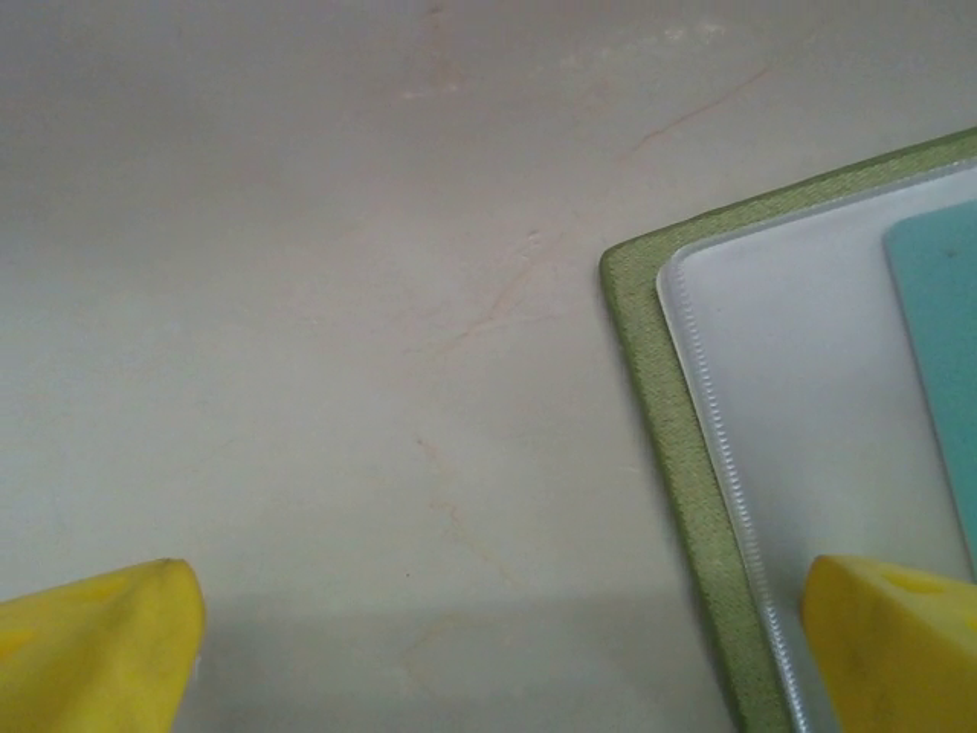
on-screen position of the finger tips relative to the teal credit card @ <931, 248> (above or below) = below
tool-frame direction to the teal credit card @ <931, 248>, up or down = up
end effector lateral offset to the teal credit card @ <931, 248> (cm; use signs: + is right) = 7.1
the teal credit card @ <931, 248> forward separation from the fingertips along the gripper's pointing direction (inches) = 1.1
